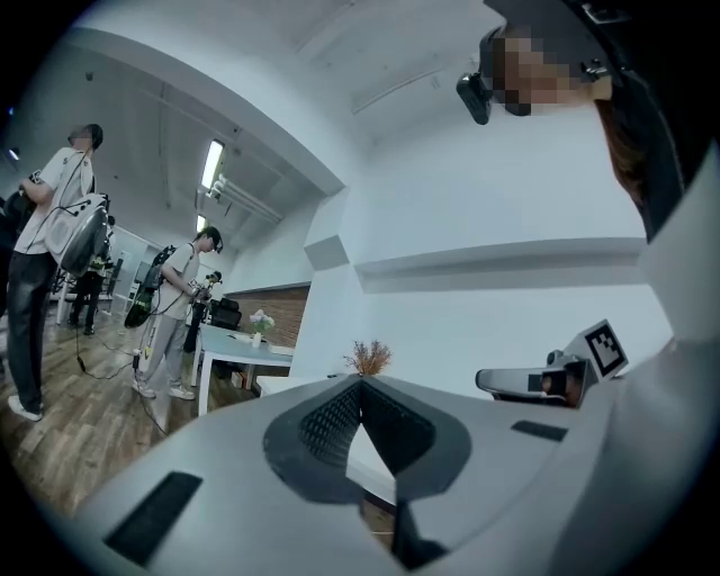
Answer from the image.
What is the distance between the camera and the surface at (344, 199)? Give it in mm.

Maybe 1179 mm.

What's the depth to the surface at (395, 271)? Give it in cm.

The depth is 108.8 cm.

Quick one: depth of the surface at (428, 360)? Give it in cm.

It's 79.0 cm away.

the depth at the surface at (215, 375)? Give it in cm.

I'd estimate 183.7 cm.

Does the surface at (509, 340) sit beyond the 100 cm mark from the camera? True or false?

False.

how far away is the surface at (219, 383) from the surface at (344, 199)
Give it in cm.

My estimate is 262.1 cm.

